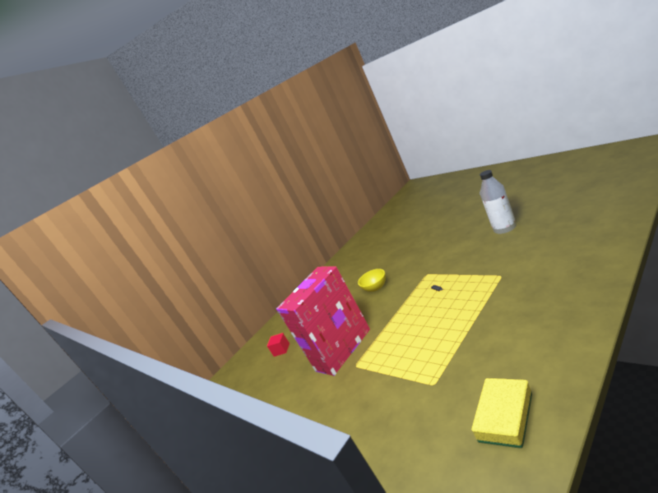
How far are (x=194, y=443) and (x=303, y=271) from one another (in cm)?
88.9

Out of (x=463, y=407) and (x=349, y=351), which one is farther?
(x=349, y=351)

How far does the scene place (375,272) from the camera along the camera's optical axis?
1268 mm

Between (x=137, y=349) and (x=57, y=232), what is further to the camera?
(x=137, y=349)

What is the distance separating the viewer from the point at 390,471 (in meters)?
0.723

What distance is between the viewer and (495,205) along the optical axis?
3.782 feet

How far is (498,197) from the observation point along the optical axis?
1142 millimetres

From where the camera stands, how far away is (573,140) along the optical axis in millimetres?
1408

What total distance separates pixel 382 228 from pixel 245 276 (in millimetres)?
533

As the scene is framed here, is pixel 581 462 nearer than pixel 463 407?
Yes

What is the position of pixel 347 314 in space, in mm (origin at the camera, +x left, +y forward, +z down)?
(-43, 1035, 159)

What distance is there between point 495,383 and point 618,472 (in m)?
1.110

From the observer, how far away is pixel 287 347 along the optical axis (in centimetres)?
118.3

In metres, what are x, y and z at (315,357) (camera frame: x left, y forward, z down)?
(0.031, 0.997, 0.249)

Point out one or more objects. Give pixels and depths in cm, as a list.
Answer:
- bottle (496, 204): 115.0 cm
- block (278, 344): 115.9 cm
- box (324, 320): 98.4 cm
- sponge (502, 412): 68.3 cm

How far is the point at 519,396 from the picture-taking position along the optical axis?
0.695 meters

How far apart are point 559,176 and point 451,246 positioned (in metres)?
0.401

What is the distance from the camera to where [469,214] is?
1373 millimetres
